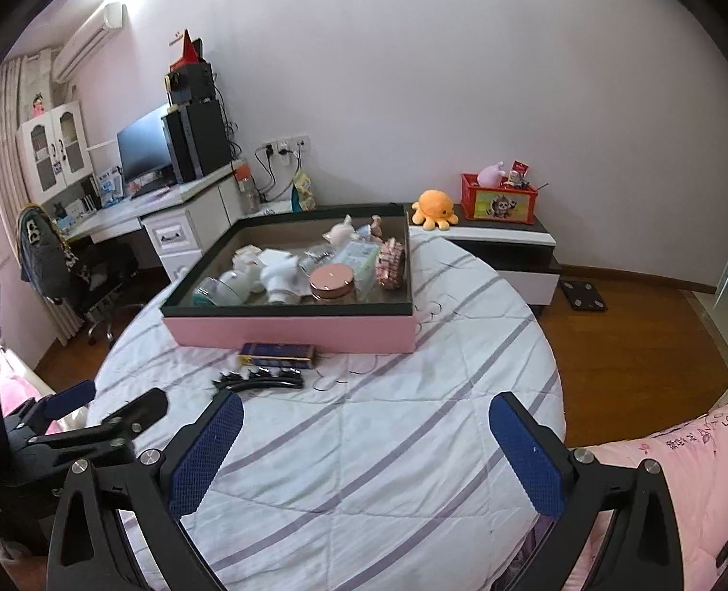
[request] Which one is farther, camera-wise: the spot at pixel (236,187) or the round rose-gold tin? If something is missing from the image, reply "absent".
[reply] spot at pixel (236,187)
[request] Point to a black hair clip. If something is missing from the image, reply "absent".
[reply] (260,381)
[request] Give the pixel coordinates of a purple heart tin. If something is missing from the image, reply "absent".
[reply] absent
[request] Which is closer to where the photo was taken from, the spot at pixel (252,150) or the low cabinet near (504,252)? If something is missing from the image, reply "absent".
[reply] low cabinet near (504,252)
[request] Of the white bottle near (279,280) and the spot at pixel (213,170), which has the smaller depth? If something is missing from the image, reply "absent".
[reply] white bottle near (279,280)
